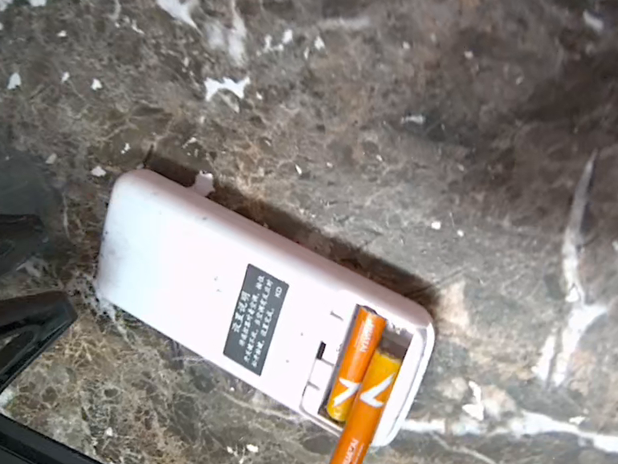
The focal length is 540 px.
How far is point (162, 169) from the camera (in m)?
0.22
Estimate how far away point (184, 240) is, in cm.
20.0
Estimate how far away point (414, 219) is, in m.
0.19
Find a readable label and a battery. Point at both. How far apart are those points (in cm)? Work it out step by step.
Readable label: pixel (259, 303), depth ≈ 19.3 cm
Battery: pixel (366, 331), depth ≈ 18.1 cm
Gap across the image ≈ 3.8 cm
Depth gap = 19.3 - 18.1 = 1.2 cm
Straight-line distance = sqrt(gap across the image^2 + depth gap^2) = sqrt(3.8^2 + 1.2^2) = 4.0 cm
